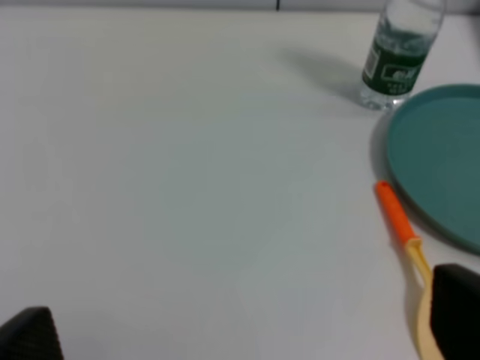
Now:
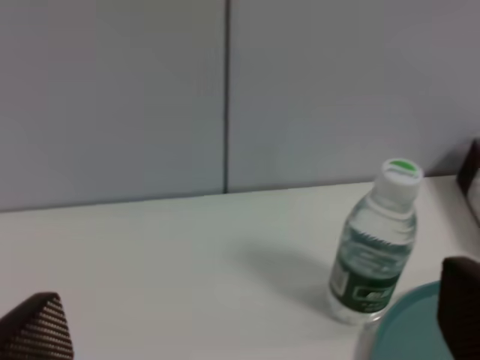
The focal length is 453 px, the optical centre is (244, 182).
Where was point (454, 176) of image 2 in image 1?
out of view
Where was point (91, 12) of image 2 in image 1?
out of view
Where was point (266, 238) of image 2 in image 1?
[310, 45]
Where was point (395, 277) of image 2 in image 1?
[420, 58]
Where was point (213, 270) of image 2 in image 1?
[263, 62]
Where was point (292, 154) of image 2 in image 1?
out of view
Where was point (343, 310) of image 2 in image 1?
[370, 96]
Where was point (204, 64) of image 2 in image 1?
out of view
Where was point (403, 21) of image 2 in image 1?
out of view
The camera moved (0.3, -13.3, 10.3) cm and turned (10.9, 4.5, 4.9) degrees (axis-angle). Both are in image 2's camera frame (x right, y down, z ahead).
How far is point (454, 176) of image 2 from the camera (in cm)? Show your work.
Match in image 1: out of view, so can't triangulate
Depth by eye ≈ 65.1 cm
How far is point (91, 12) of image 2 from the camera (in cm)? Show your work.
Match in image 1: out of view, so can't triangulate
Depth by eye ≈ 41.3 cm
